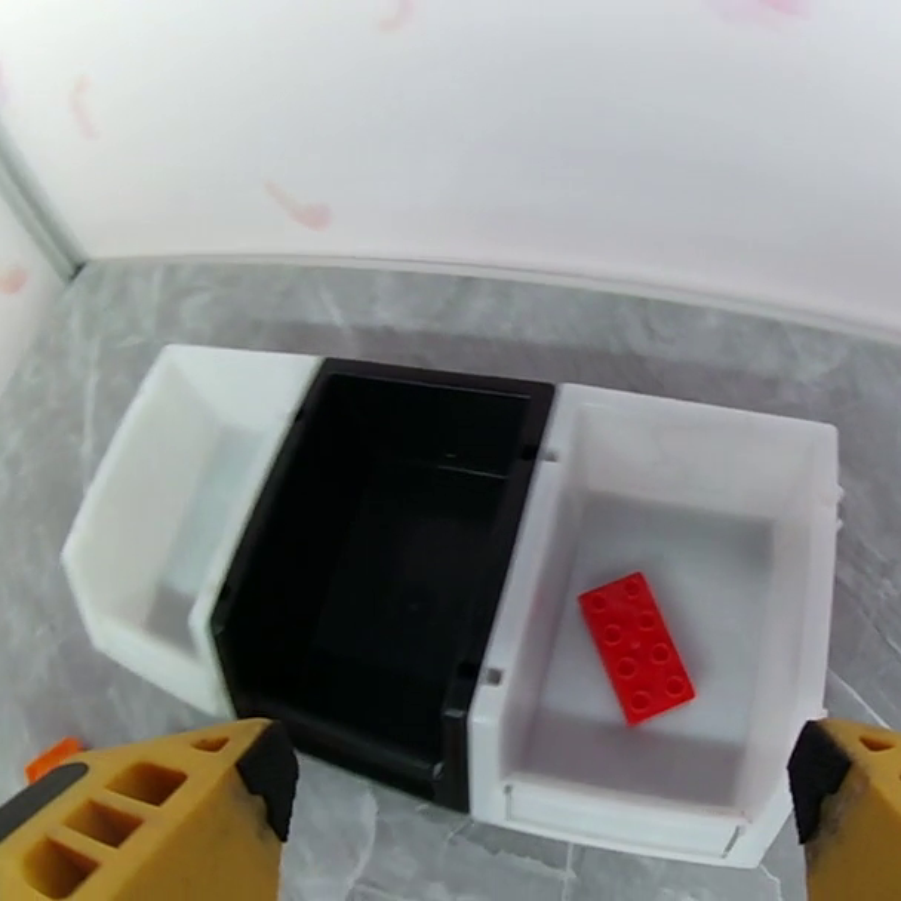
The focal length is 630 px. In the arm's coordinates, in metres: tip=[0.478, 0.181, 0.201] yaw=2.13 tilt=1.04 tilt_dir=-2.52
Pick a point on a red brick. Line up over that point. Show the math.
Red brick: pixel (637, 646)
Spot straight below the gripper: (588, 784)
Offset right in the image ≈ 0.022 m
Offset up in the image ≈ 0.060 m
Image right, in the arm's axes = (cos(yaw), sin(yaw)) = (cos(2.13), sin(2.13)) = (-0.531, 0.848)
Image up, in the arm's axes = (-sin(yaw), cos(yaw)) = (-0.848, -0.531)
Move = offset right × image right + offset up × image up = 0.022 × (-0.531, 0.848) + 0.060 × (-0.848, -0.531) = (-0.063, -0.013) m
Goal = tip + move = (0.478, 0.181) + (-0.063, -0.013) = (0.415, 0.168) m
Length of the move = √((-0.063)² + (-0.013)²) = 0.064 m
Lined up already (within 0.02 m)? 0.064 ≥ 0.02, so no
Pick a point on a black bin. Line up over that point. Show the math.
Black bin: pixel (418, 389)
Spot straight below the gripper: (588, 784)
Offset right in the image ≈ -0.068 m
Offset up in the image ≈ 0.166 m
Image right, in the arm's axes = (cos(yaw), sin(yaw)) = (cos(2.13), sin(2.13)) = (-0.531, 0.848)
Image up, in the arm's axes = (-sin(yaw), cos(yaw)) = (-0.848, -0.531)
Move = offset right × image right + offset up × image up = -0.068 × (-0.531, 0.848) + 0.166 × (-0.848, -0.531) = (-0.105, -0.146) m
Goal = tip + move = (0.478, 0.181) + (-0.105, -0.146) = (0.373, 0.035) m
Length of the move = √((-0.105)² + (-0.146)²) = 0.180 m
Lined up already (within 0.02 m)? 0.180 ≥ 0.02, so no
